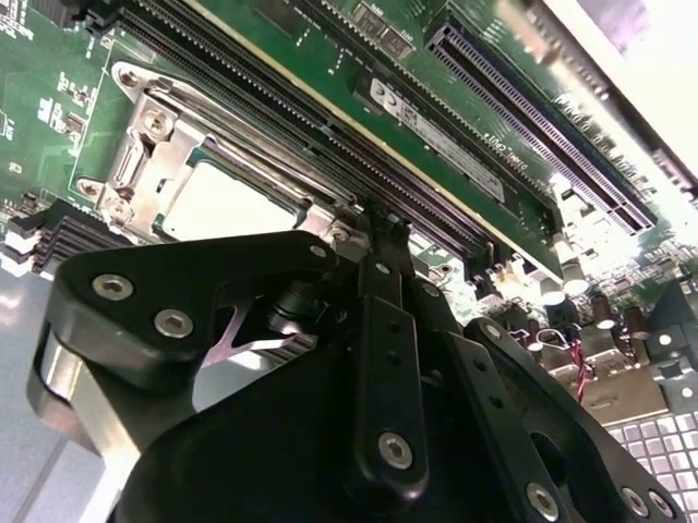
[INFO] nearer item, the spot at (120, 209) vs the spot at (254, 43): The spot at (254, 43)
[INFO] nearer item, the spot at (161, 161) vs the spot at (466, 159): The spot at (466, 159)
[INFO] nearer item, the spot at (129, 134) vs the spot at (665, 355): The spot at (129, 134)
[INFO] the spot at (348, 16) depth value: 11 cm
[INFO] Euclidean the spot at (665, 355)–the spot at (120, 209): 21 cm
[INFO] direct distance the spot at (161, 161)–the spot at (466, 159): 10 cm
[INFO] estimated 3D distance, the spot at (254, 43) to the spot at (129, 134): 7 cm
